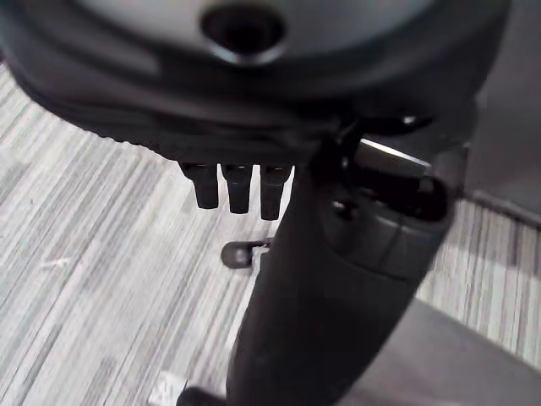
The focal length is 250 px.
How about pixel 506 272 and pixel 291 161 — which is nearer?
pixel 291 161

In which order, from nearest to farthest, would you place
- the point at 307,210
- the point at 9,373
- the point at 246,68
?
1. the point at 246,68
2. the point at 307,210
3. the point at 9,373

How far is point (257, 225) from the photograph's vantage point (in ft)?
2.138

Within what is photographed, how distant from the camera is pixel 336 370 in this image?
8.1cm

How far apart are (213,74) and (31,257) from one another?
2.648 ft

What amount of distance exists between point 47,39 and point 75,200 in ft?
2.502

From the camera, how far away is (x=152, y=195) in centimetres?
66.2

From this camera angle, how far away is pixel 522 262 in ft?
2.140

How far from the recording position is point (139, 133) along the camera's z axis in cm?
6.1

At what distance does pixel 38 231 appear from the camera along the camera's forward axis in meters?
0.629

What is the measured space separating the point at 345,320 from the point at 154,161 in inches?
28.37

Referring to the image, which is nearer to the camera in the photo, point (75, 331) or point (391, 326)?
point (391, 326)

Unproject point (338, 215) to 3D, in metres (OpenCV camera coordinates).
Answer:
(0.016, 0.001, 0.060)

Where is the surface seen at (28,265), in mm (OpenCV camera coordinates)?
(-576, 128, 606)

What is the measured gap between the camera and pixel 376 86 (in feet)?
0.155

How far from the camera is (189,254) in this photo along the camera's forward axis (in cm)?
62.5

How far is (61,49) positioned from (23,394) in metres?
0.809

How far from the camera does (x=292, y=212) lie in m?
0.074

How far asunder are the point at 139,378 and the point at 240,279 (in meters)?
0.292

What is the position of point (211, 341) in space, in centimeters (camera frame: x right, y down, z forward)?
(-13.1, 29.0, 57.1)

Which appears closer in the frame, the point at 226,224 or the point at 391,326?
the point at 391,326

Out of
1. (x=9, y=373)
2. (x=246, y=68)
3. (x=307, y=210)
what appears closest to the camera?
(x=246, y=68)

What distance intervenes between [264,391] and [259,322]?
40 millimetres
